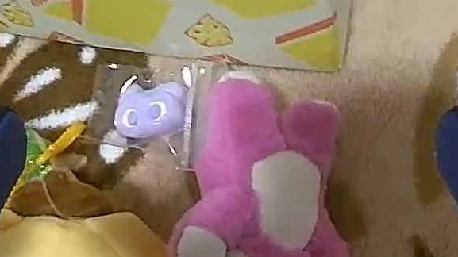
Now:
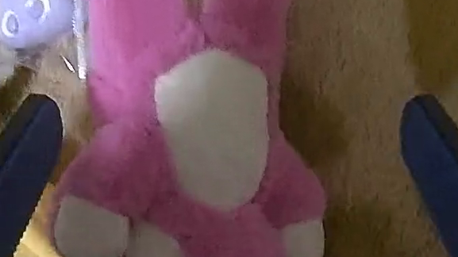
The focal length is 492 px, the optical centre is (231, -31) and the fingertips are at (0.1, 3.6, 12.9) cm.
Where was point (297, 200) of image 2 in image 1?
[331, 254]
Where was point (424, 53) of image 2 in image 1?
[423, 170]
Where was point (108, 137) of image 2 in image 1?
[218, 195]
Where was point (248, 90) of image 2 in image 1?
[309, 179]
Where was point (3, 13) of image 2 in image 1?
[125, 109]
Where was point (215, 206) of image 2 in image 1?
[282, 246]
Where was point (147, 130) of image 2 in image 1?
[245, 193]
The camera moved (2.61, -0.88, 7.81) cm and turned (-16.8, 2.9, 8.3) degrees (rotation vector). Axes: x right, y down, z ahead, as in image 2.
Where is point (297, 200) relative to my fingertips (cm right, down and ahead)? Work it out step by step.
Match in image 1: (331, 254)
Lens distortion: too large to triangulate
Depth ≈ 12.6 cm
Right of the camera ≈ 1.8 cm
Down from the camera ≈ 6.5 cm
Offset = (right, down, depth) - fingertips = (1.8, 6.5, 12.6) - (0.1, 3.6, 12.9) = (1.7, 2.9, -0.3) cm
Between the fingers? no
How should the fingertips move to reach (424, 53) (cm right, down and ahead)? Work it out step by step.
Match in image 1: (423, 170)
Lens distortion: too large to triangulate
Depth ≈ 14.7 cm
Right of the camera ≈ 6.2 cm
Down from the camera ≈ 2.7 cm
Offset = (right, down, depth) - fingertips = (6.2, 2.7, 14.7) - (0.1, 3.6, 12.9) = (6.1, -0.9, 1.8) cm
Between the fingers? no
